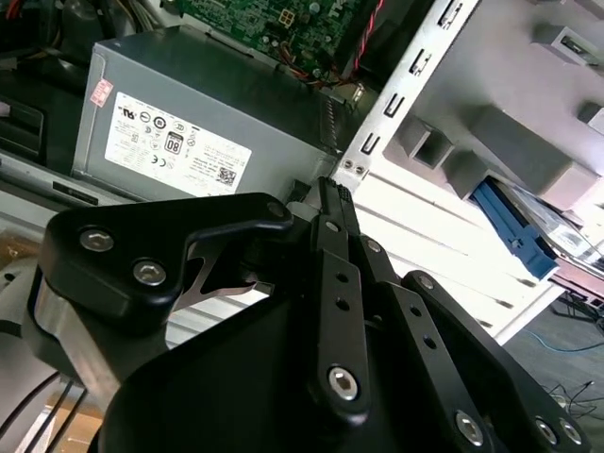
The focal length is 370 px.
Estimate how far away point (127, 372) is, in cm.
6.6
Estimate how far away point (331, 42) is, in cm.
30.6
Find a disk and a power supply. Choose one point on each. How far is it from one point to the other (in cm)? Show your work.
Disk: pixel (516, 225), depth: about 28.4 cm
Power supply: pixel (188, 131), depth: about 20.7 cm
Difference in the image plane: about 23.4 cm
Depth difference = 28.4 - 20.7 = 7.7 cm
Total distance = sqrt(difference in the image plane^2 + depth difference^2) = sqrt(23.4^2 + 7.7^2) = 24.6 cm
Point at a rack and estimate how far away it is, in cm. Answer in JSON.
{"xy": [501, 127], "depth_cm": 31.3}
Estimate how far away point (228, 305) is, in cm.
49.3
